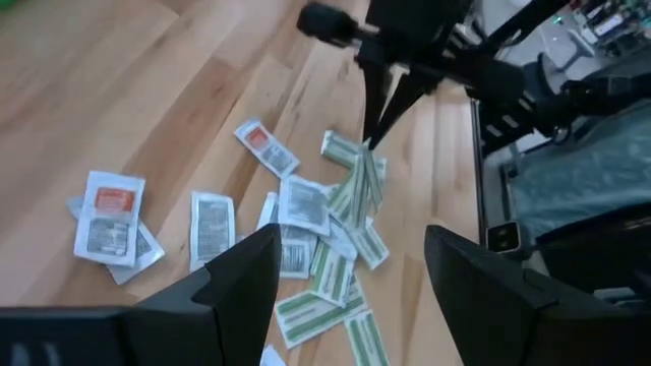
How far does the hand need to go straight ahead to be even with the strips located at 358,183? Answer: 24.4 cm.
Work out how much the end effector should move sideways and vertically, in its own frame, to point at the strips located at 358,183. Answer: 2.3 cm right / 6.5 cm down.
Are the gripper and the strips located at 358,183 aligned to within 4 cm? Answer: No.
